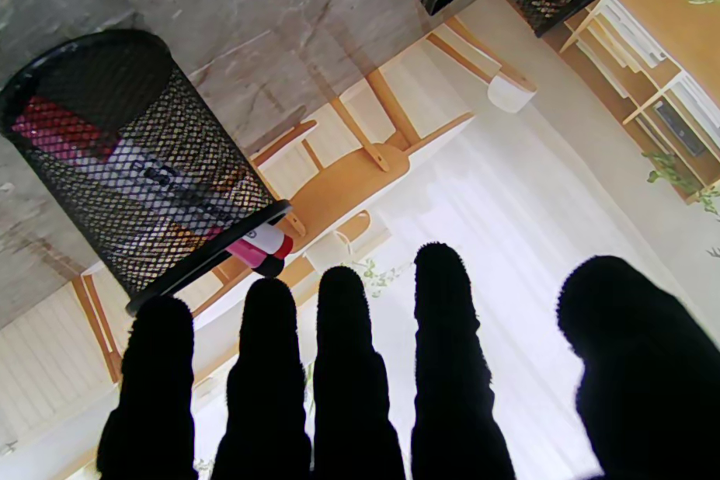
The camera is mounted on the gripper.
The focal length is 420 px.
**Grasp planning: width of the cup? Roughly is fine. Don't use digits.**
Ten centimetres.

